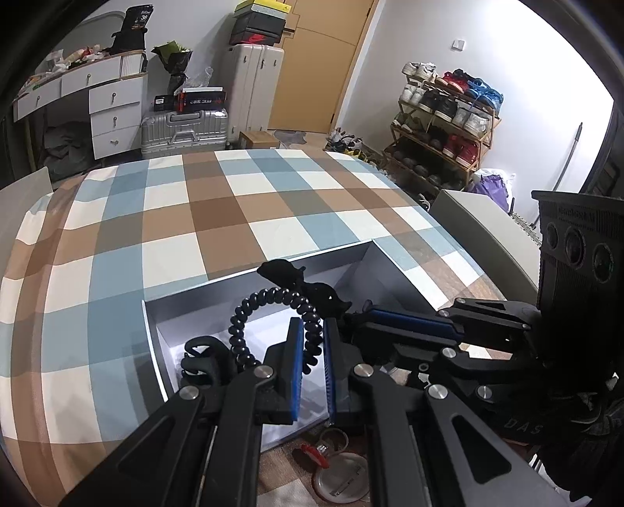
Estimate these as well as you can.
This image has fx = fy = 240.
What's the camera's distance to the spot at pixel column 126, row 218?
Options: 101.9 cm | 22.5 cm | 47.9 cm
22.5 cm
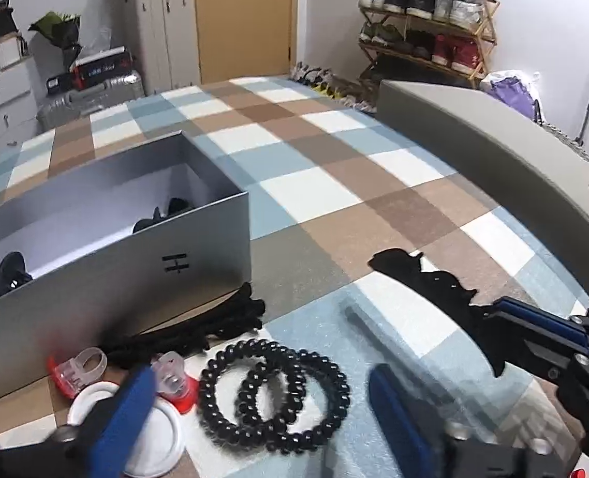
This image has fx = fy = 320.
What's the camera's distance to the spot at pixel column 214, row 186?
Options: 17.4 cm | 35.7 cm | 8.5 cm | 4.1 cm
17.4 cm
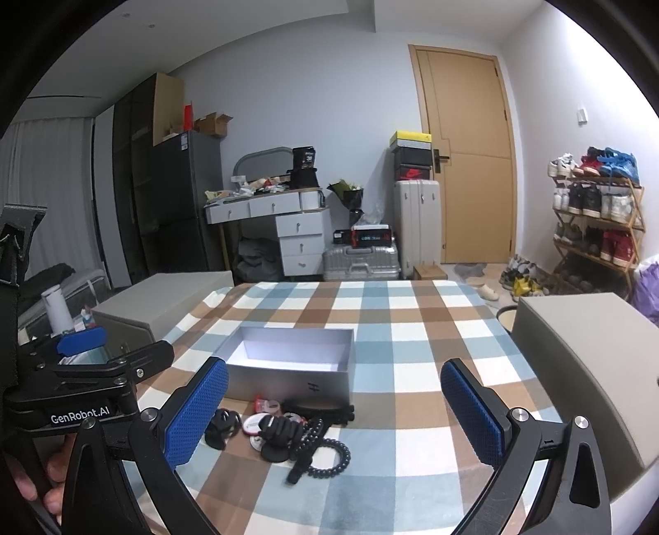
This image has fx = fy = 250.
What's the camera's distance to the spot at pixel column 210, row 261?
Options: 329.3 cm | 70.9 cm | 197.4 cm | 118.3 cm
197.4 cm
